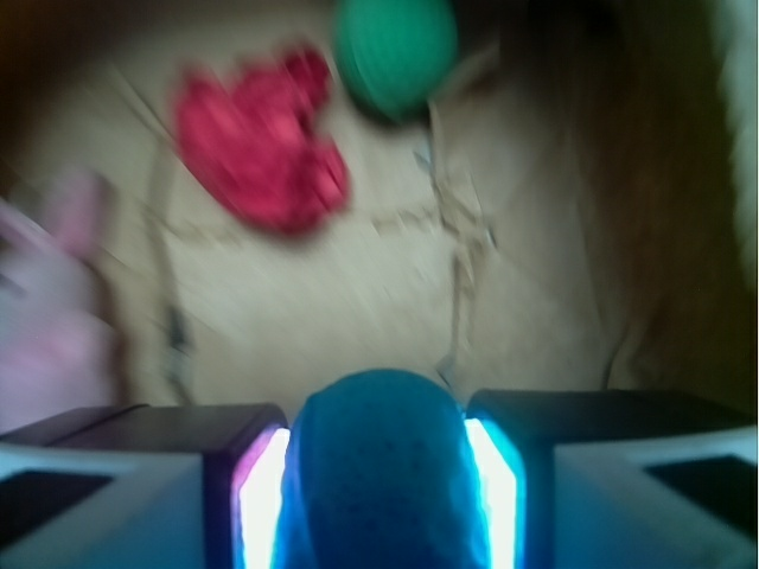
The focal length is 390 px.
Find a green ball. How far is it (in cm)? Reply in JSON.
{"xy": [396, 53], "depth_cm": 11.7}
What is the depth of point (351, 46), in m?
0.117
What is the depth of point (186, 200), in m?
0.146
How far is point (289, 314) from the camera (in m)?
0.147
